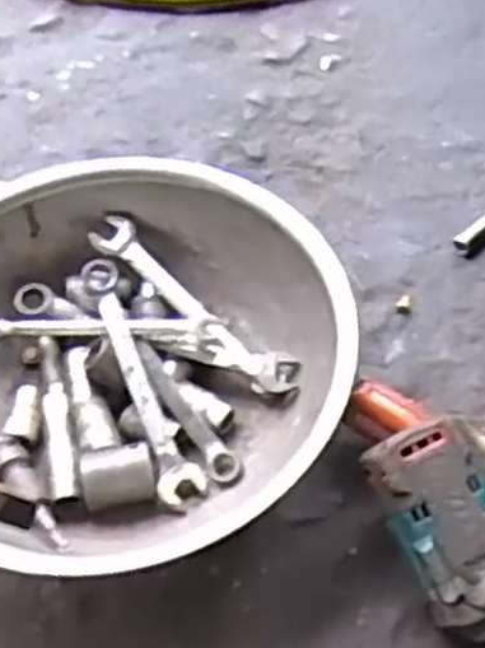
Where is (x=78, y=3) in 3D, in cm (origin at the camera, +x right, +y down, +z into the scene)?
(-13.7, -27.4, 82.8)

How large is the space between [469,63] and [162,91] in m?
0.256

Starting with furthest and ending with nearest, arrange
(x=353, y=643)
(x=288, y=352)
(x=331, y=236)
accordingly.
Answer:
(x=331, y=236)
(x=288, y=352)
(x=353, y=643)

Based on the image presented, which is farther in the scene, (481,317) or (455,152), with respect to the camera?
(455,152)

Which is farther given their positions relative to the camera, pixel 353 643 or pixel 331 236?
pixel 331 236

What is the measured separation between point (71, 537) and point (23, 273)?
0.184 meters

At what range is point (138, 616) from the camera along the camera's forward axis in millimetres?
537

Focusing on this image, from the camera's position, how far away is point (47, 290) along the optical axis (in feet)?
2.021

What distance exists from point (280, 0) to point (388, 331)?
0.347m

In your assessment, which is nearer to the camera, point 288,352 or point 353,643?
point 353,643

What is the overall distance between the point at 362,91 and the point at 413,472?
386mm

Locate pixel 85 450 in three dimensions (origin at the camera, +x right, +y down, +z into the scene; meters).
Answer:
(-0.091, 0.075, 0.576)

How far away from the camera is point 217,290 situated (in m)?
0.645

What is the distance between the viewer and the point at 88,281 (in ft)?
1.984

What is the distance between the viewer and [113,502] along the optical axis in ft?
1.815

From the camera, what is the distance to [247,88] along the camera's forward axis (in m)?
0.770

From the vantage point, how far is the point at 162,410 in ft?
1.894

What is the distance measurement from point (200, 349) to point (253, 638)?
175mm

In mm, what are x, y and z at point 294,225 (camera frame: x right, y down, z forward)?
(33, -60, 576)

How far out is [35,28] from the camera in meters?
0.815

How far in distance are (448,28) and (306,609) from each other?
1.700ft

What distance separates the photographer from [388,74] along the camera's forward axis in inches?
30.42

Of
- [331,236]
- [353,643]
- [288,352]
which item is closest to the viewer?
[353,643]
